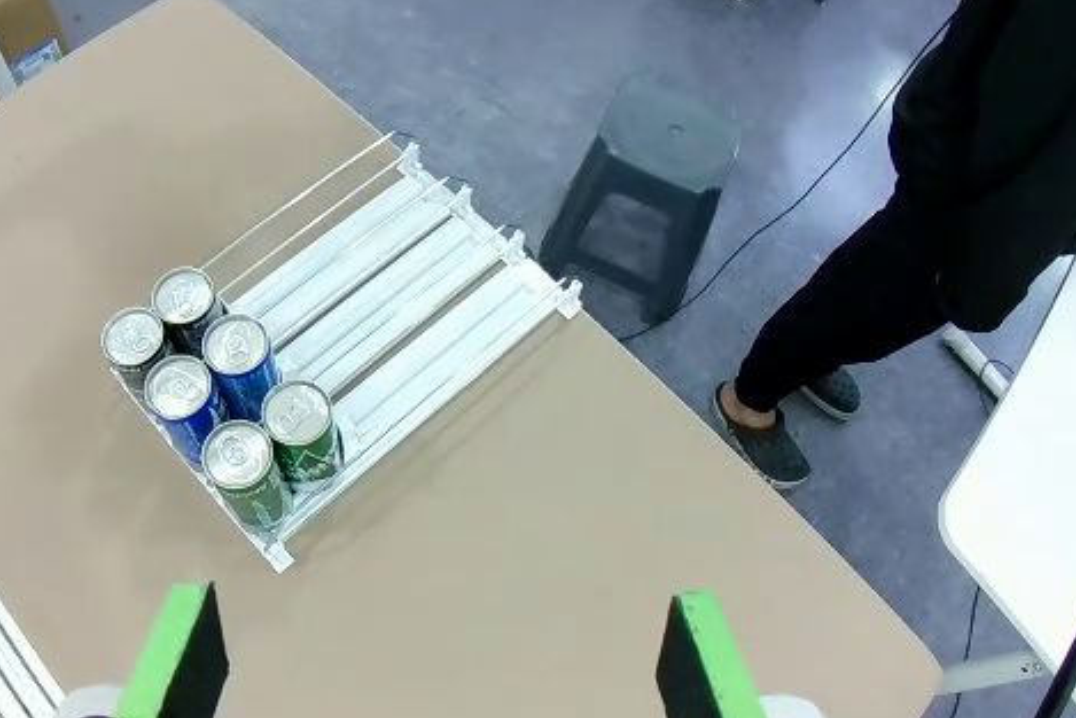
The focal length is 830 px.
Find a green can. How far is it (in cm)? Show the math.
Pixel: (299, 425)
Edge pixels: (275, 440), (334, 423)
Span in the image = √((334 − 275)² + (440 − 423)²) = 61 px
Physical span ≈ 4.5 cm
Depth = focal length × physical span / span in the image = 830 × 4.5 / 61 = 61.2 cm
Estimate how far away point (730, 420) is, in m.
1.656
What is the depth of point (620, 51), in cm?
215.4
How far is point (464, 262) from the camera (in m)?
0.807
